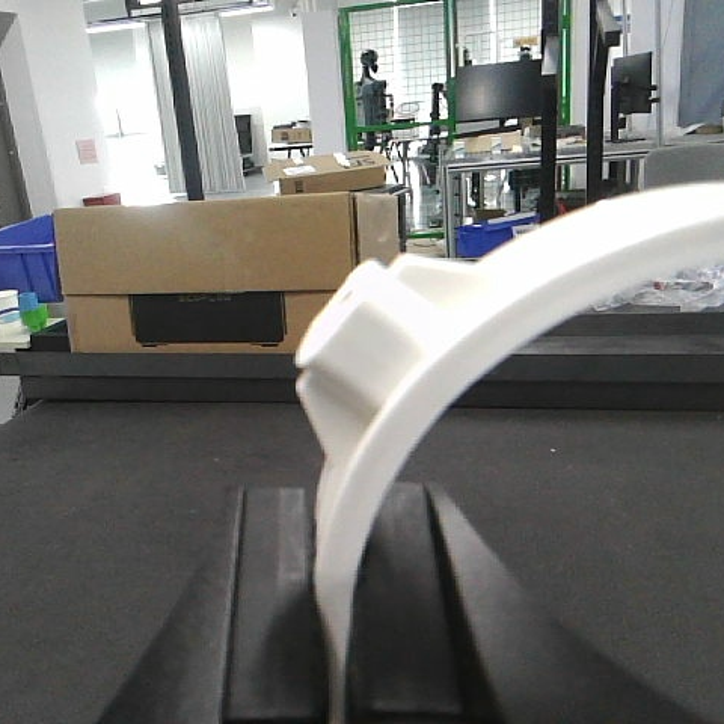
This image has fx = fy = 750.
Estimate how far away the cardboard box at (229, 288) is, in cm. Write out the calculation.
Actual size ~ 21.2 cm
Endpoints: (224, 201), (233, 352)
Apparent size = sqrt((233 - 224)**2 + (352 - 201)**2) = 151 px
Depth = focal length * actual size / apparent size = 750 * 21.2 / 151 = 105.3 cm
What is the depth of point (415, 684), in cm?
7.5
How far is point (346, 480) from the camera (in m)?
0.082
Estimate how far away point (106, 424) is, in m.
1.057
